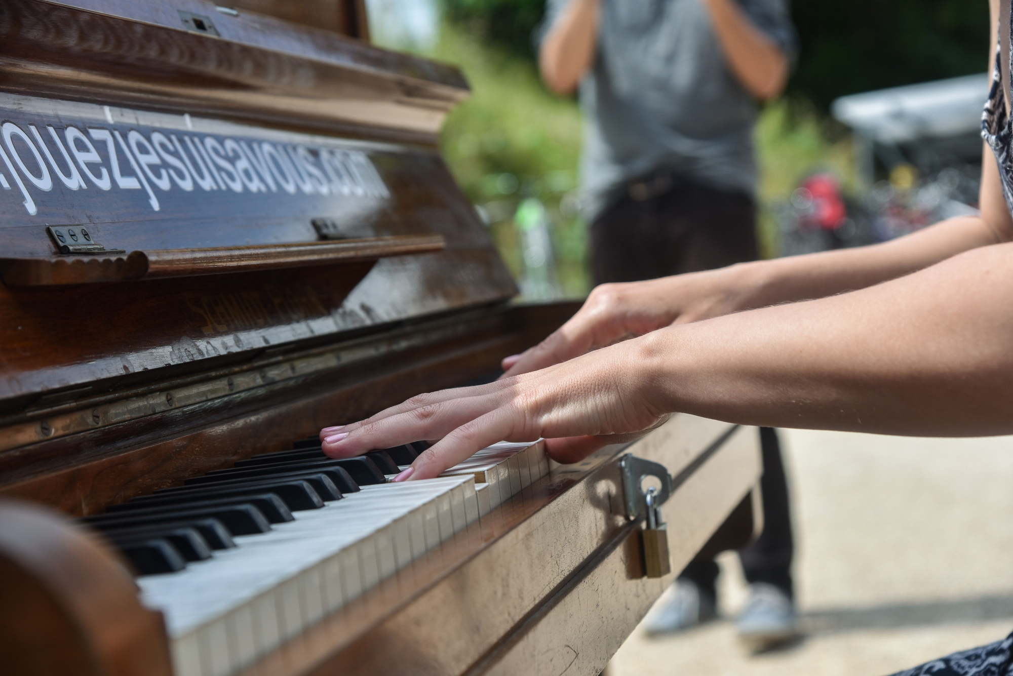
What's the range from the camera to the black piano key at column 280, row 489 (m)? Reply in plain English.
The black piano key at column 280, row 489 sits 0.595 m from the camera.
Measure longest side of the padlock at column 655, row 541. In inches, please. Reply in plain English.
Based on the photo, the length of the padlock at column 655, row 541 is estimated at 1.9 in.
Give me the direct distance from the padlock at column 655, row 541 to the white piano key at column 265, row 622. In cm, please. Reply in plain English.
The white piano key at column 265, row 622 lies at a distance from the padlock at column 655, row 541 of about 29.3 cm.
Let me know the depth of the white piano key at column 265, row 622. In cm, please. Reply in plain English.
The camera sees the white piano key at column 265, row 622 at a depth of 49.1 cm.
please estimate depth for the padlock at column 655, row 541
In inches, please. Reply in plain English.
Along the camera's viewing axis, the padlock at column 655, row 541 is 28.8 in out.
